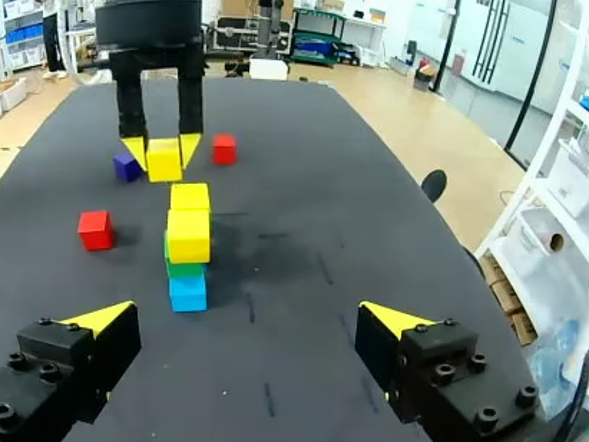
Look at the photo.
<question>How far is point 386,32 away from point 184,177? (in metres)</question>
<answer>5.1</answer>
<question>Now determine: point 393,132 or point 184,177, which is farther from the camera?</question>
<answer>point 393,132</answer>
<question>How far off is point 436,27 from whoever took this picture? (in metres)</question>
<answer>3.7</answer>
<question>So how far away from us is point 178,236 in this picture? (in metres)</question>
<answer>0.2</answer>
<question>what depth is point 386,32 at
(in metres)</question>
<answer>4.2</answer>
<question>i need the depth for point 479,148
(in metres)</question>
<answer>2.6</answer>
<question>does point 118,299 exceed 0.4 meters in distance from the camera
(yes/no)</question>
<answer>No</answer>
